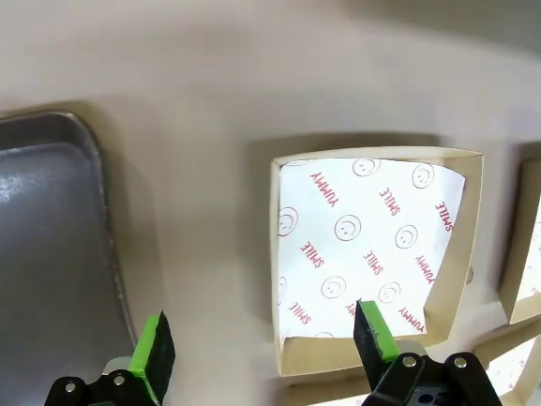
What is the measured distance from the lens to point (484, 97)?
19.8 centimetres

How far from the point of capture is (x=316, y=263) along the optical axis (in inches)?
8.56

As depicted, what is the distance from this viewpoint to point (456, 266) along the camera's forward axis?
0.21 meters

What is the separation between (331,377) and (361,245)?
0.391ft

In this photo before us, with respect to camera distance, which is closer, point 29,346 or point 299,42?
point 299,42

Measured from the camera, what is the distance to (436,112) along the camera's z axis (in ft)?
0.65

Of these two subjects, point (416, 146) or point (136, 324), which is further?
point (136, 324)

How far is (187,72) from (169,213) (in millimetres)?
83

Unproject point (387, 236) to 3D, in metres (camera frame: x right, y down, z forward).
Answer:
(0.079, 0.022, 0.218)

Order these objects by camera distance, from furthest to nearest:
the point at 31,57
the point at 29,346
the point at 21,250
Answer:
the point at 29,346, the point at 21,250, the point at 31,57

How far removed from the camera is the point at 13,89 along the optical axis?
0.16 metres

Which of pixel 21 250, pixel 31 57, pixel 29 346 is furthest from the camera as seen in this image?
pixel 29 346

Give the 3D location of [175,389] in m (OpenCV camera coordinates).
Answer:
(-0.076, 0.150, 0.237)

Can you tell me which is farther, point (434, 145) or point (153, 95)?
point (434, 145)

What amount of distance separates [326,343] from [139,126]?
19.3 cm

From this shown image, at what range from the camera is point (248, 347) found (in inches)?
9.09

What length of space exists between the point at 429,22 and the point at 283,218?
0.523 ft

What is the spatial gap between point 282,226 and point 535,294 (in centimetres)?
27.4

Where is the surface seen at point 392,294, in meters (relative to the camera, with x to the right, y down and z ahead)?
(0.090, 0.067, 0.232)

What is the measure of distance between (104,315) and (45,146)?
4.75 inches

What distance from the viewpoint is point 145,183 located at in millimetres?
190

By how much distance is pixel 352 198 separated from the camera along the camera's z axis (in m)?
0.21

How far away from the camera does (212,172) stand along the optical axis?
0.19 m
